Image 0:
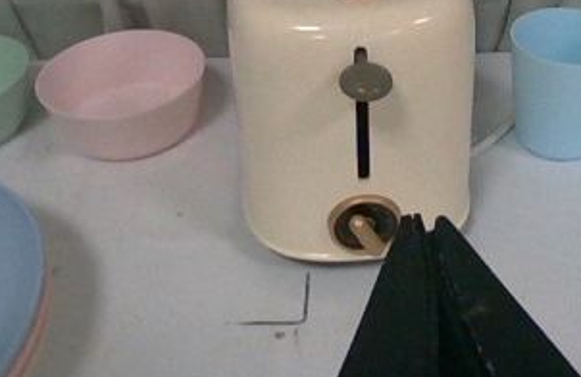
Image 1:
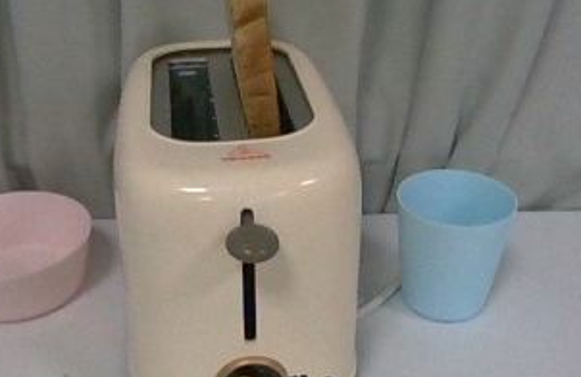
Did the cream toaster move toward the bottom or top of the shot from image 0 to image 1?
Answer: bottom
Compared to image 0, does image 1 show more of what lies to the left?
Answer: no
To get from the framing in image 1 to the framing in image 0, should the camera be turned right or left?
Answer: left
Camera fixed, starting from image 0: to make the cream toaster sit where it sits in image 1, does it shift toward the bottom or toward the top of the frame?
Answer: toward the bottom
